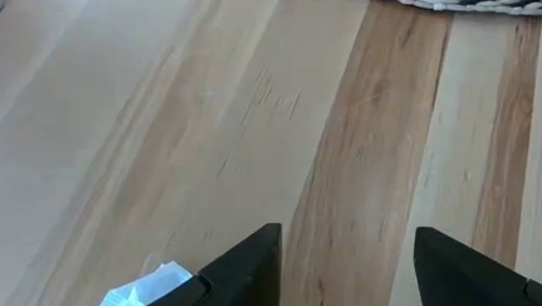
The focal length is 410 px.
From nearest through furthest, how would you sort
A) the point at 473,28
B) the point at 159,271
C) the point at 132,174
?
the point at 159,271 < the point at 132,174 < the point at 473,28

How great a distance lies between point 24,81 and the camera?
0.198 metres

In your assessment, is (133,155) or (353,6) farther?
(353,6)

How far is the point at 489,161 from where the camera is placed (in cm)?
16.3

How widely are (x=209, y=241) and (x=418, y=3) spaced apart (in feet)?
0.499

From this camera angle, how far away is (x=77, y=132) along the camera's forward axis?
0.184 metres

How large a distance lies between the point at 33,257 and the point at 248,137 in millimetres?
92

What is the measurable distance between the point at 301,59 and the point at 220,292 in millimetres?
144

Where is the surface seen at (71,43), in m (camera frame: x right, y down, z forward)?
(-0.093, -0.051, 0.206)

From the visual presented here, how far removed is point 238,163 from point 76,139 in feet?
0.229

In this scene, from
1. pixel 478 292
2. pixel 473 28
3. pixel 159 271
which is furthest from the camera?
pixel 473 28

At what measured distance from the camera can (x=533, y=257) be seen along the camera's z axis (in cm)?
14.4

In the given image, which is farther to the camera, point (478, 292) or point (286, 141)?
point (286, 141)

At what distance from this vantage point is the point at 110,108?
0.188 m

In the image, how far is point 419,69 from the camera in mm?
187

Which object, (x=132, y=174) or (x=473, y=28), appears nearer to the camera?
(x=132, y=174)

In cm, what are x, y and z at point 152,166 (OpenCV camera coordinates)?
(-4.8, 0.6, 17.4)

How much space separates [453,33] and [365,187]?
0.313 ft

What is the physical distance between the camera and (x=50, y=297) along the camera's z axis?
153 mm

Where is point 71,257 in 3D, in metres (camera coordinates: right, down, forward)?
(-0.074, 0.039, 0.159)

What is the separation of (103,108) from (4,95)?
0.045 m

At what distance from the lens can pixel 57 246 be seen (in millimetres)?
161

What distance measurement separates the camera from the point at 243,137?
0.177 m
